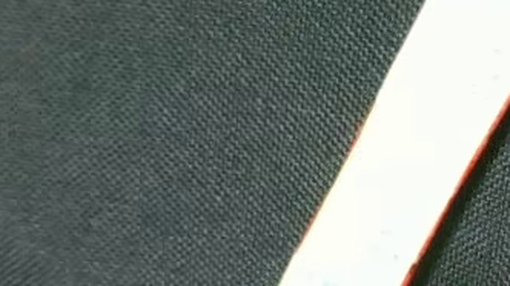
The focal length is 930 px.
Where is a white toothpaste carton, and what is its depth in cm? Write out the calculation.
Location: (480, 31)
Edges: (347, 160), (442, 213)
Size in the image = √((442 - 347)² + (213 - 160)²) = 109 px
Real size ≈ 2.8 cm
Depth = focal length × real size / size in the image = 930 × 2.8 / 109 = 23.9 cm
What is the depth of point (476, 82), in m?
0.23
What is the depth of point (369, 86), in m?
0.25
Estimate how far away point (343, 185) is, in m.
0.24
